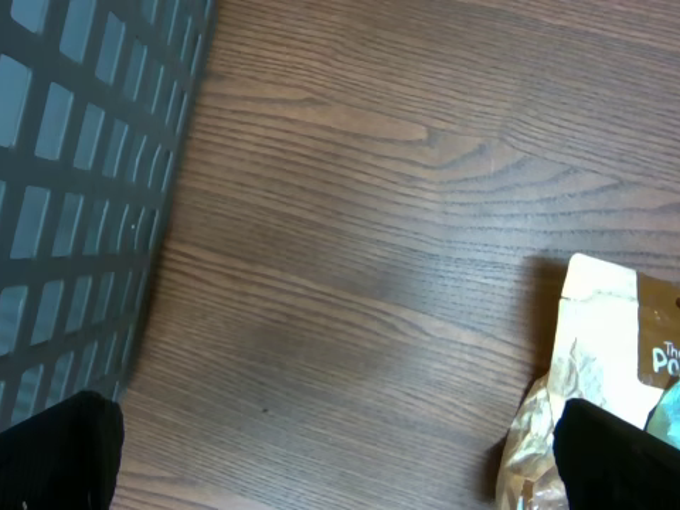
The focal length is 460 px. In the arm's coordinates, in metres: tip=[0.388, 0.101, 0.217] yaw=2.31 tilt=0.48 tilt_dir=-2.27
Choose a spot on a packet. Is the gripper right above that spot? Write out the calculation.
Packet: pixel (645, 332)
Where the gripper would land: (353, 311)
Error right in the picture ≈ 0.164 m
Error up in the picture ≈ -0.005 m
Picture right, in the arm's axes = (cos(yaw), sin(yaw)) = (cos(2.31), sin(2.31)) = (-0.674, 0.739)
Picture up, in the arm's axes = (-sin(yaw), cos(yaw)) = (-0.739, -0.674)
Move = error right × picture right + error up × picture up = 0.164 × (-0.674, 0.739) + (-0.005) × (-0.739, -0.674) = (-0.107, 0.125) m
Target = tip + move = (0.388, 0.101) + (-0.107, 0.125) = (0.281, 0.226) m
Distance to move = √((-0.107)² + 0.125²) = 0.165 m
Lined up (within 0.02 m)? 0.165 ≥ 0.02, so no
